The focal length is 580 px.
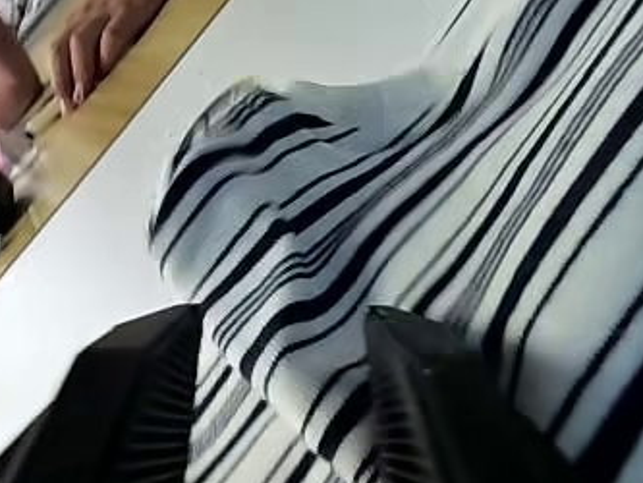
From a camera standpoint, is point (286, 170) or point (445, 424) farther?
point (286, 170)

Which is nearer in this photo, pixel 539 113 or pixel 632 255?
pixel 632 255

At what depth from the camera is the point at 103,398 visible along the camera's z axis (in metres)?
0.07

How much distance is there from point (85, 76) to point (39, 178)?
0.361ft

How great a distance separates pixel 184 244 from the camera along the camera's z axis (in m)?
0.16

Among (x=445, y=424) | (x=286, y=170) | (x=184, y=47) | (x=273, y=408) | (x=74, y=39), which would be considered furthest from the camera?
(x=74, y=39)

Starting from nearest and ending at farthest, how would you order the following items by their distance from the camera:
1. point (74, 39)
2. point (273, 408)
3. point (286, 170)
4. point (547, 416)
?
point (547, 416) → point (273, 408) → point (286, 170) → point (74, 39)

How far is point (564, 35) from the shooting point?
14.9cm

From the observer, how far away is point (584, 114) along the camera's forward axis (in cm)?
12.4

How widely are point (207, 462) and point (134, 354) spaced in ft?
0.21

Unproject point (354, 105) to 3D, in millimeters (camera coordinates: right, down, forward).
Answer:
(10, -40, 180)

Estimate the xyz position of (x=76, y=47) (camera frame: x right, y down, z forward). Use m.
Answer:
(-0.216, -0.170, 0.524)

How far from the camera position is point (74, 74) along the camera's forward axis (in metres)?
0.53

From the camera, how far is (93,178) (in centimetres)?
35.9

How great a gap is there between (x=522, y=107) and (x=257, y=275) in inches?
2.93

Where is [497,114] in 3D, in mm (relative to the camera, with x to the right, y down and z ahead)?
(42, -30, 146)

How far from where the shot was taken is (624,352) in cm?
8.6

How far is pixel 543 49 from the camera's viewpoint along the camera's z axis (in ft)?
0.50

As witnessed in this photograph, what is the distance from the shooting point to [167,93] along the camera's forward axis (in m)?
0.37

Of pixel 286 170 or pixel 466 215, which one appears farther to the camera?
pixel 286 170

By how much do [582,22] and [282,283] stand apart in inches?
3.72

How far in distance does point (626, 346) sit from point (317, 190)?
8.9 cm
